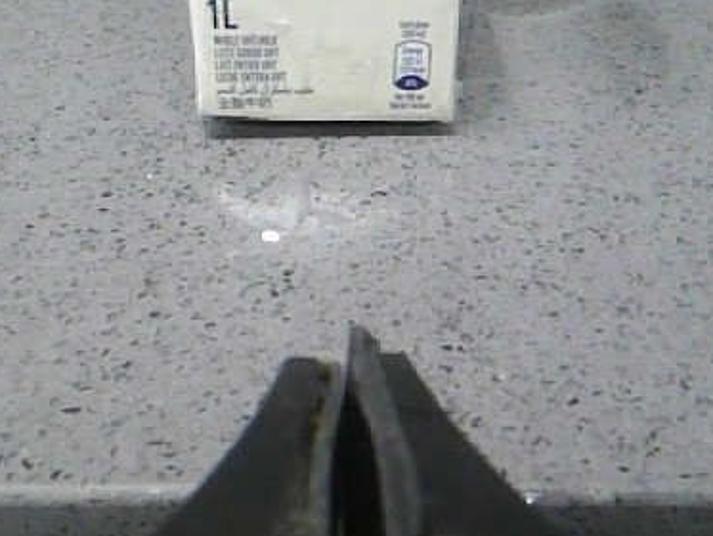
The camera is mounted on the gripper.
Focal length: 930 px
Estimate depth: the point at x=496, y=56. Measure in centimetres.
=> Estimated at 32.0 centimetres.
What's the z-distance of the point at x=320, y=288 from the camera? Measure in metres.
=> It's 0.216 metres away.
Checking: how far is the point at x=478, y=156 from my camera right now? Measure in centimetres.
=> Its depth is about 26.5 centimetres.
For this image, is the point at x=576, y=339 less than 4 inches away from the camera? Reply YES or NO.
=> NO
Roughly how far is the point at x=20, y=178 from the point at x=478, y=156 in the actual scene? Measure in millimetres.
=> I get 127 millimetres.
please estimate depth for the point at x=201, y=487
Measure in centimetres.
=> I'd estimate 8.5 centimetres.
